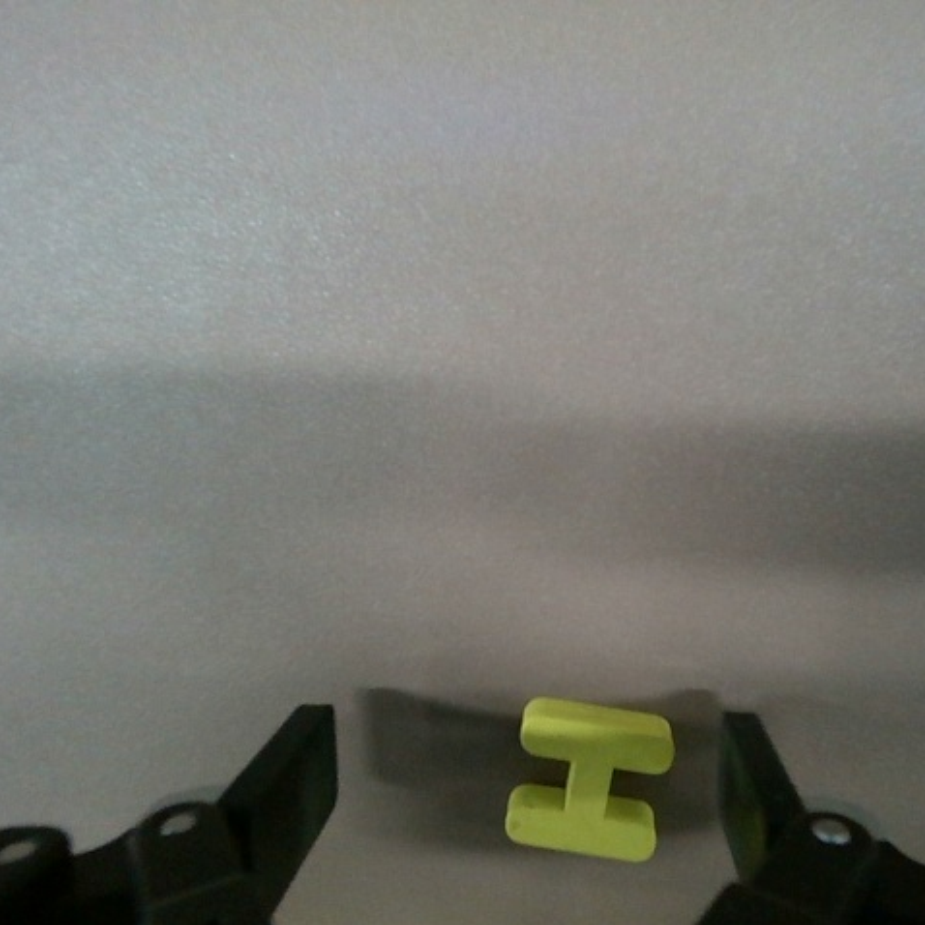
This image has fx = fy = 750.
my fingertips and the yellow letter at (x=589, y=778), less than 4 cm apart? Write 1 for yes and 0 for no. -> 1
